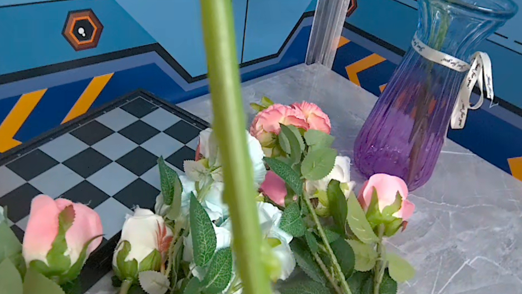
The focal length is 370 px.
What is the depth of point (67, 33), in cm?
42.9
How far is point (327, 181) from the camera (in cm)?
41.0
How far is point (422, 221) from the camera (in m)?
0.464
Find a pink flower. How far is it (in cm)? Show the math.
Position in the image: (316, 118)
Opposite edges: (299, 102), (328, 133)
Apparent size = sqrt((328 - 299)**2 + (133 - 102)**2) = 42 px
True size ~ 5.2 cm
Depth = focal length * true size / apparent size = 370 * 5.2 / 42 = 45.8 cm
